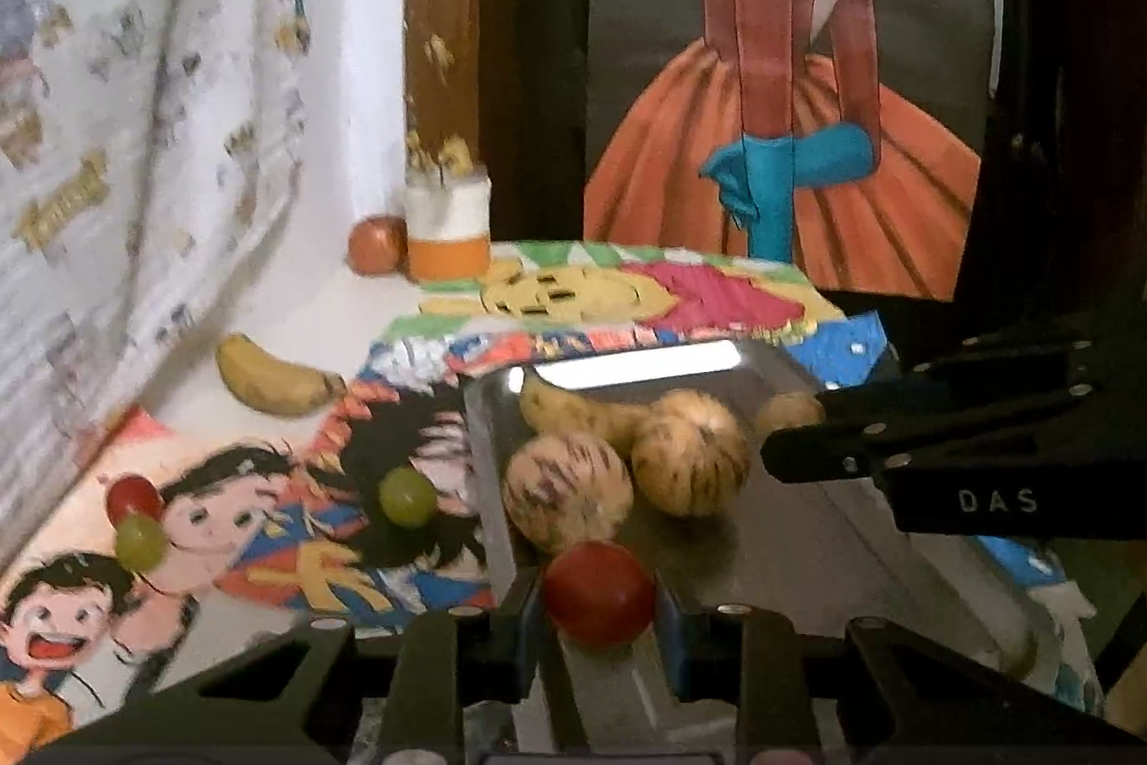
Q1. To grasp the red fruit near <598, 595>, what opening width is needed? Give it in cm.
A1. About 2.6 centimetres.

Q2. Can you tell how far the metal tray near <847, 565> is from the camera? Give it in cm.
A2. About 24.9 centimetres.

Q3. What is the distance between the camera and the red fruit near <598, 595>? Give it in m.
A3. About 0.147 metres.

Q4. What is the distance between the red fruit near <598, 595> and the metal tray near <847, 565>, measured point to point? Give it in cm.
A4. About 14.8 centimetres.

